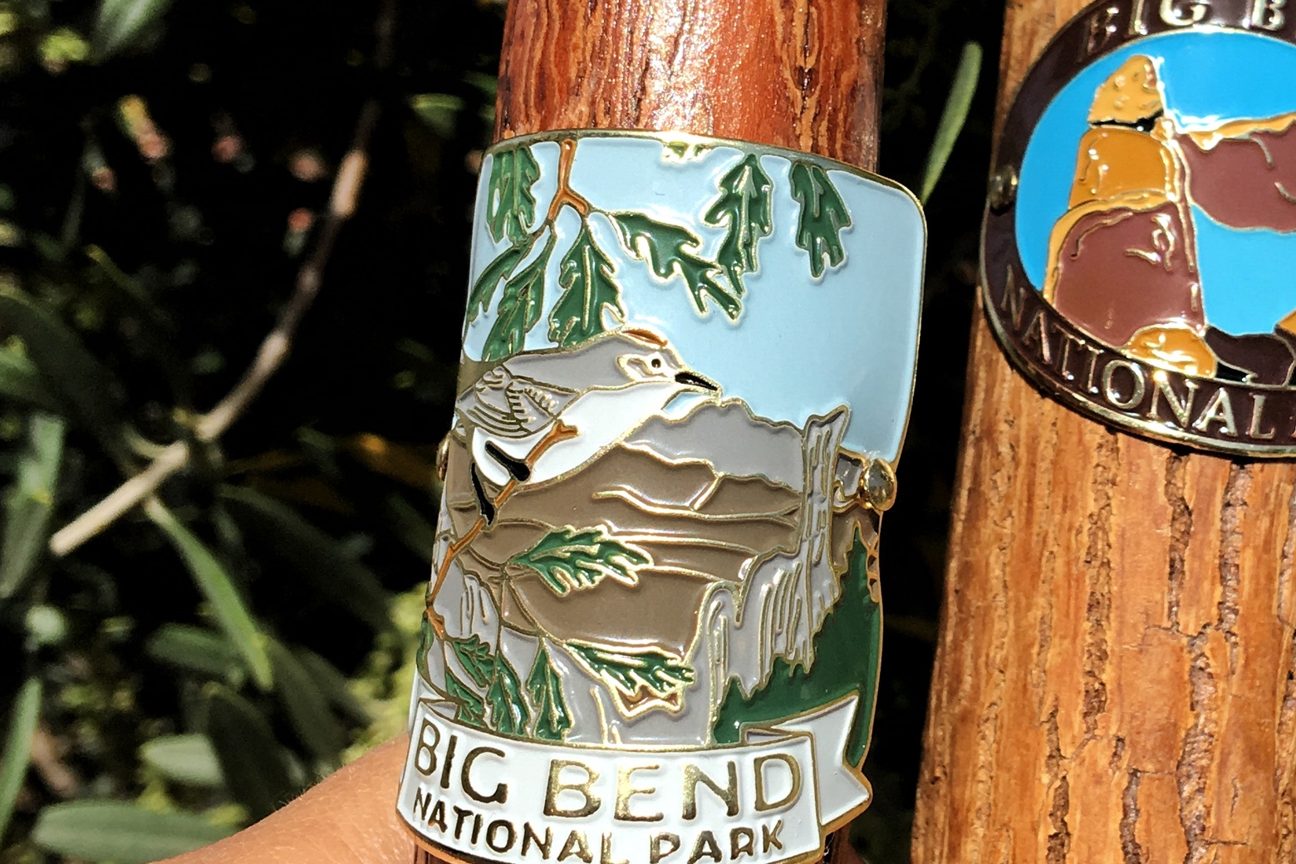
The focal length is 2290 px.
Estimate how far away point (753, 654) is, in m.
0.16
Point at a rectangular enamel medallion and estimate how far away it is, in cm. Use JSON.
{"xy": [666, 513], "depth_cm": 15.9}
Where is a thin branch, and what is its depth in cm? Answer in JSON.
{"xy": [255, 367], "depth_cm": 27.6}
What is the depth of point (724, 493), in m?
0.16
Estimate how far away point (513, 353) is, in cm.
16.1
